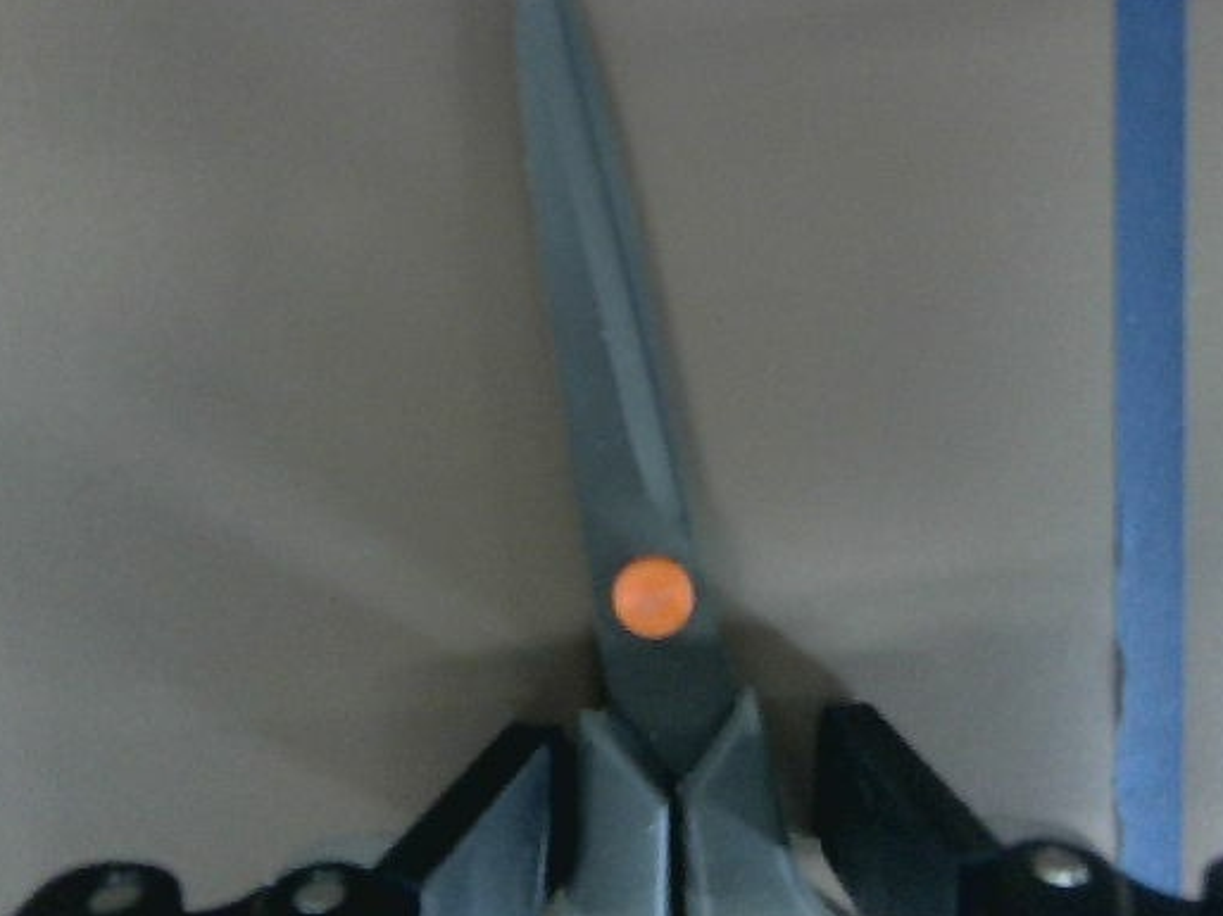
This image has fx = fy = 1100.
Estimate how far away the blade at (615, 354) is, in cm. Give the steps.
True size ≈ 1.3 cm
Endpoints: (559, 366), (655, 346)
Apparent size = √((655 - 559)² + (366 - 346)²) = 98 px
Distance from the camera = focal length × true size / apparent size = 1100 × 1.3 / 98 = 14.6 cm
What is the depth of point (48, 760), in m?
0.140
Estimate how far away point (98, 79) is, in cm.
13.3
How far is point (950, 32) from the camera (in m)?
0.143
